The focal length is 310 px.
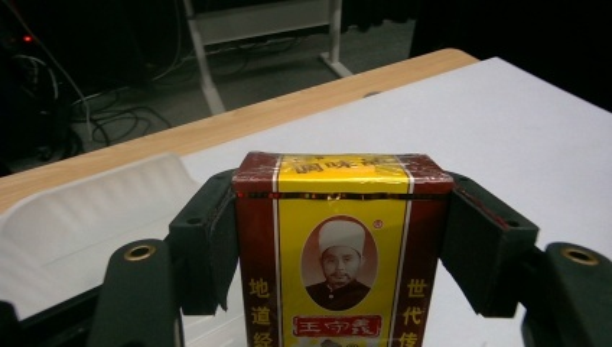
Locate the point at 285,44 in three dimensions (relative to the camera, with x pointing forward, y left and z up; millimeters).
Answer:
(1892, 128, 784)

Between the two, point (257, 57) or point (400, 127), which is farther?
point (257, 57)

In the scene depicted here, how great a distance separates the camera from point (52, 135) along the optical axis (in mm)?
1247

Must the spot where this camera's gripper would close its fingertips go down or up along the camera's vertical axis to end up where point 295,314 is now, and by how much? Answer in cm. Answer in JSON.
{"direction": "down", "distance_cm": 3.3}

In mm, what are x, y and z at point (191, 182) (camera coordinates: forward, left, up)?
(282, 104, -8)

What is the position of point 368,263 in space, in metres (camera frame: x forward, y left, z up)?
(0.084, -0.017, -0.024)

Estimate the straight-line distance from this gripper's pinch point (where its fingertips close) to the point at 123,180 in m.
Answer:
0.209

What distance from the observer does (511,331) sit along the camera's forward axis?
247 millimetres

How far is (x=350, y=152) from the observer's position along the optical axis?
1.277 feet

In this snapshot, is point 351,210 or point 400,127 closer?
point 351,210

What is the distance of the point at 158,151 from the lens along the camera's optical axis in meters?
0.421

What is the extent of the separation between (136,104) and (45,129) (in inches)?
14.59

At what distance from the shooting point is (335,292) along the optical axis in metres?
0.088

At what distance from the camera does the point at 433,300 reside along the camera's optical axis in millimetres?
264

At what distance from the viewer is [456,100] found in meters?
0.463

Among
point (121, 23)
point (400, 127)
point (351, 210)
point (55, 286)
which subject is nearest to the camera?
point (351, 210)

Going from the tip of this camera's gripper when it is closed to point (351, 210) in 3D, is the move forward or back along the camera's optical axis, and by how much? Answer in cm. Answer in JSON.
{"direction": "back", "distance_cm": 3.4}

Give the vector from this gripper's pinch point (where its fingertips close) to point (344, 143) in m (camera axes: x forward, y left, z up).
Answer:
(0.287, -0.039, 0.046)

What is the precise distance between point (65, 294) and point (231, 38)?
139.3 cm

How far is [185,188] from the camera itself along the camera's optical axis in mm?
282

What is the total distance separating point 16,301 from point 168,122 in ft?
4.298

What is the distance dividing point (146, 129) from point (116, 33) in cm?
38.3

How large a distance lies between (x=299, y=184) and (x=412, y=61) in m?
0.577

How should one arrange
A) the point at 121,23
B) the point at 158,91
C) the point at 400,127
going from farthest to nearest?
the point at 158,91 > the point at 121,23 > the point at 400,127

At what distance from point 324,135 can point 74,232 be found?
0.283 m

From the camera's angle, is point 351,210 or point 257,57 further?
point 257,57

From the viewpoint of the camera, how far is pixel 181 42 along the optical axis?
1.530m
